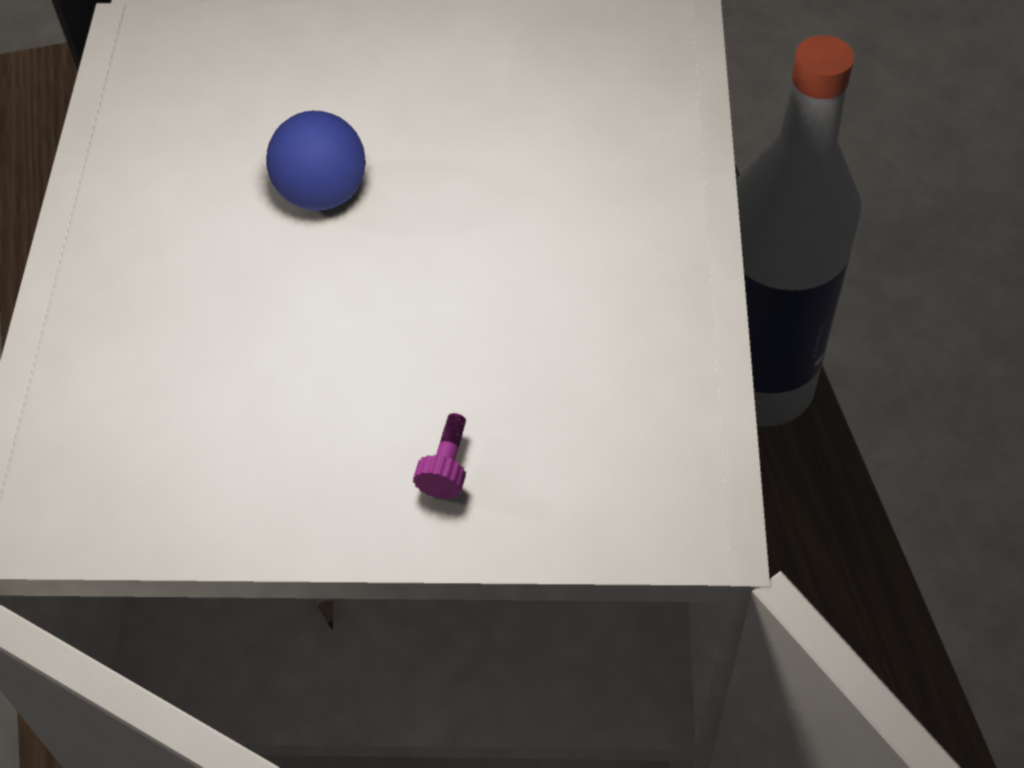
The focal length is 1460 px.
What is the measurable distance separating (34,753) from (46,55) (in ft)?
1.997

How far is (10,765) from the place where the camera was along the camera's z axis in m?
1.798

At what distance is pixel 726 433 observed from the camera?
574 millimetres

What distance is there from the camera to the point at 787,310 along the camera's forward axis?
885 mm

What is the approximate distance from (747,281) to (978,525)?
1.198m

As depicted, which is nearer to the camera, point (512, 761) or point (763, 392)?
point (512, 761)

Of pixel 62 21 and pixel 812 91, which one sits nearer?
pixel 812 91

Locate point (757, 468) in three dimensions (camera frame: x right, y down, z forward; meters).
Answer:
(0.095, 0.033, 0.564)

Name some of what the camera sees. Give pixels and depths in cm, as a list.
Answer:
- ball (315,160): 61.2 cm
- bottle (798,233): 83.4 cm

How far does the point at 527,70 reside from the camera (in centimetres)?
69.1

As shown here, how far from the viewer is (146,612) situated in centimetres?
72.5

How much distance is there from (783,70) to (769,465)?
1.597 meters

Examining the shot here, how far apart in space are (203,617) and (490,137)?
0.899 ft

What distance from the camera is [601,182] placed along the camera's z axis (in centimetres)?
65.0

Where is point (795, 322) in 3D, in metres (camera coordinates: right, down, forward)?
(0.173, -0.038, 0.896)

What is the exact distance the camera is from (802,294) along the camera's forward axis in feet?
2.864

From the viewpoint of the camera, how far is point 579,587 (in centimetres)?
54.2

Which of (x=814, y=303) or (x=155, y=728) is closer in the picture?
(x=155, y=728)
